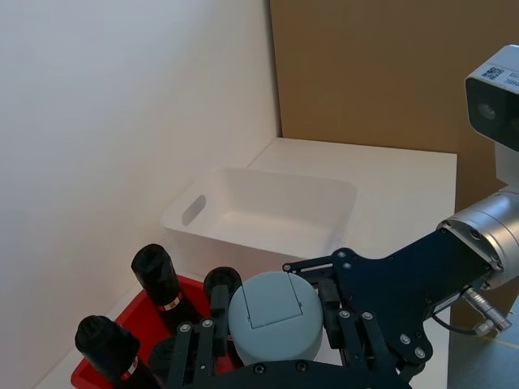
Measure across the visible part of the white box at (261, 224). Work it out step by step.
Physical size ≈ 32.2 cm
Opposite edges: (161, 219), (345, 229)
Apparent size = √((345 - 161)² + (229 - 219)²) = 184 px
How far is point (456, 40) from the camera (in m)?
0.681
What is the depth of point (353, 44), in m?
0.777
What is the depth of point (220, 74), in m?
0.705
